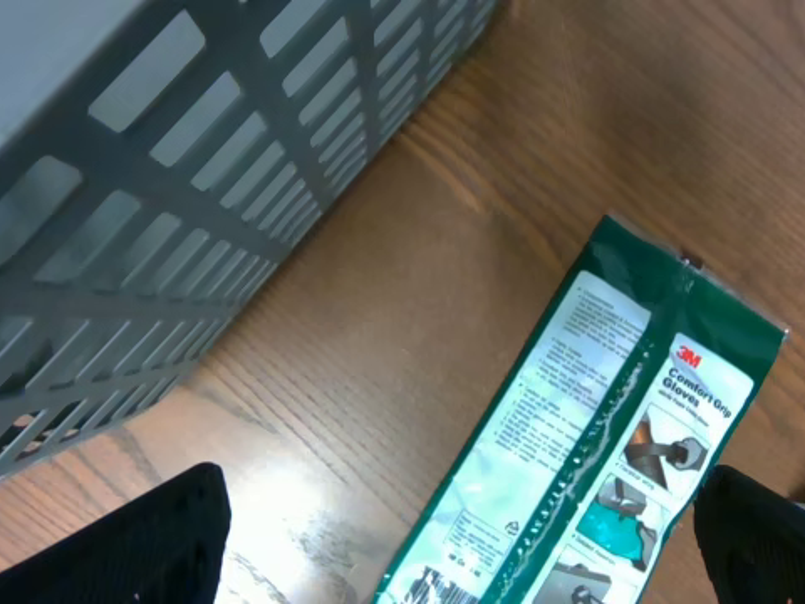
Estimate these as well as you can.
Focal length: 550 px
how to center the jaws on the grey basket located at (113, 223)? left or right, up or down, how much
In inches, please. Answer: left by 3.1in / up by 1.3in
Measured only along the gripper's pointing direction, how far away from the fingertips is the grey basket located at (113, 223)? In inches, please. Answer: 2.0in
